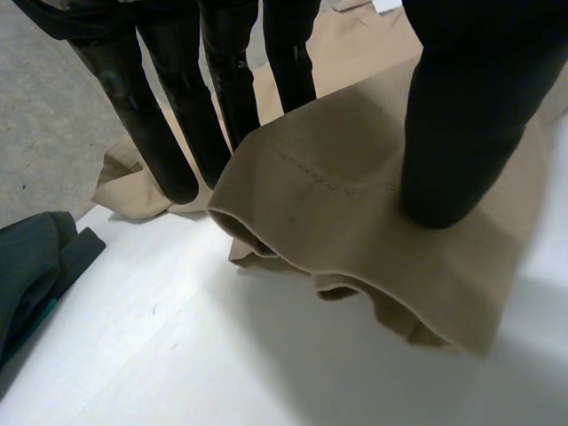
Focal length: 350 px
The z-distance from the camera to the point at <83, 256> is 37 cm.
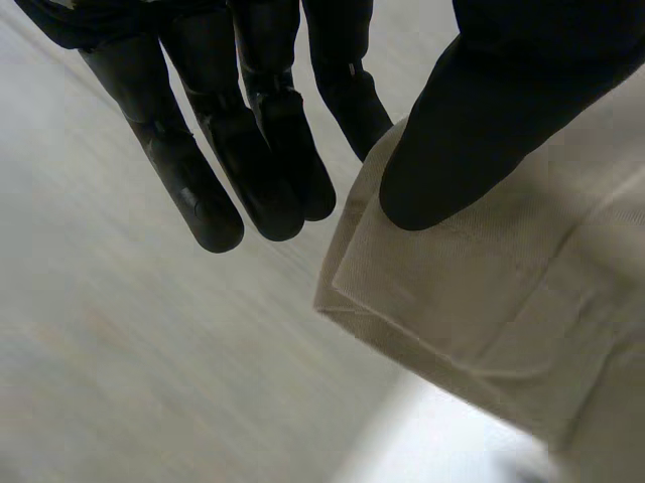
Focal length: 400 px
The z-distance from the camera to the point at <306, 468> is 56 cm.
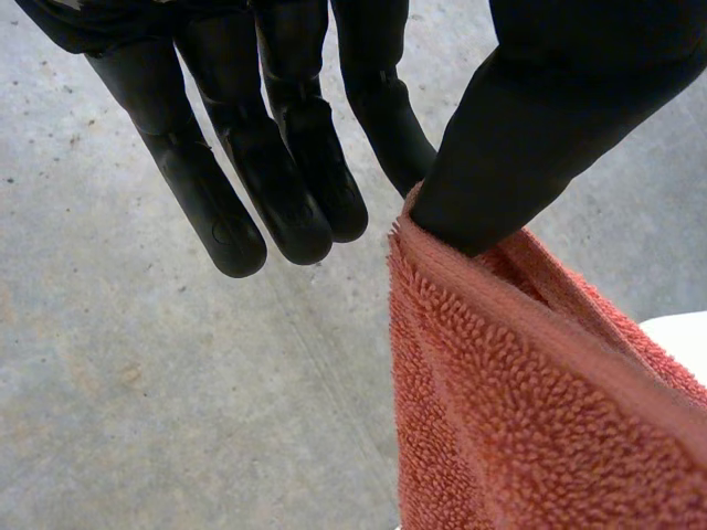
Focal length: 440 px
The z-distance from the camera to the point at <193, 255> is 68 cm.
